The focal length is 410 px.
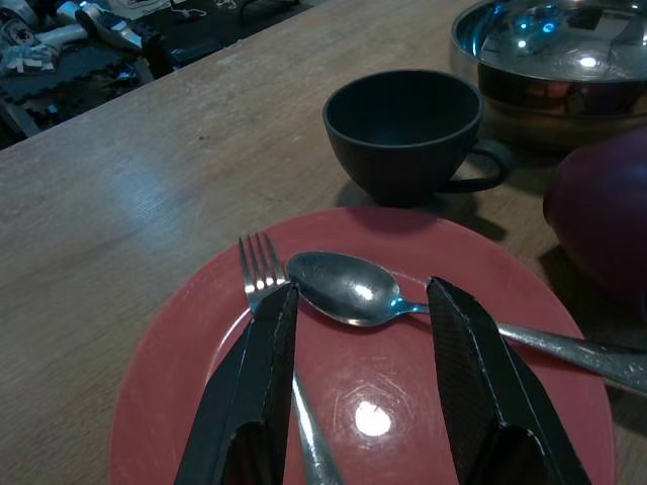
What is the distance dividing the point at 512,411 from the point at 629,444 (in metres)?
0.151

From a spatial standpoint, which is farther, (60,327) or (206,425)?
(60,327)

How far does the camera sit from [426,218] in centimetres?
25.2

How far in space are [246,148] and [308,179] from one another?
0.082m

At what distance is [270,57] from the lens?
1.664 ft

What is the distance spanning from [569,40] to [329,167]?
0.220 m

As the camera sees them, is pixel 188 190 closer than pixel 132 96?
Yes

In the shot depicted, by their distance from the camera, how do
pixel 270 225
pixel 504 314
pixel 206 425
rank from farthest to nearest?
pixel 270 225 → pixel 504 314 → pixel 206 425

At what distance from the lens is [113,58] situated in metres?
1.267

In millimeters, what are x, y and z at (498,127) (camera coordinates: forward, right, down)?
(304, 129, -86)

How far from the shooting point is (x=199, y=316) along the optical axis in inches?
9.07

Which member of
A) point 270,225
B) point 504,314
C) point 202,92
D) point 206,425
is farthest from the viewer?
point 202,92

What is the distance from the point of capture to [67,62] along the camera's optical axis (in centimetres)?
125.0

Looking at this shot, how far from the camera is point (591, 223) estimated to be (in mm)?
185

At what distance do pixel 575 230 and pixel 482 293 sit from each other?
0.054 meters

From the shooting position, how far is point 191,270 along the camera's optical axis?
0.881 ft

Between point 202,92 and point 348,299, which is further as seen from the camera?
point 202,92

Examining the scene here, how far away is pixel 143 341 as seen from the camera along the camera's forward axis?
0.720ft

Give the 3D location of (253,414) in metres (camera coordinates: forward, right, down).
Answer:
(0.064, -0.011, 0.027)

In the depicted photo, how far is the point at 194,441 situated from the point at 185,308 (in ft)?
0.599

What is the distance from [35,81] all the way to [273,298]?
1.457 meters

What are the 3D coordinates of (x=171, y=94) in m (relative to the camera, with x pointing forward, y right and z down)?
(0.471, -0.178, -0.171)

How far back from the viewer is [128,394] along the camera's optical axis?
0.656 ft
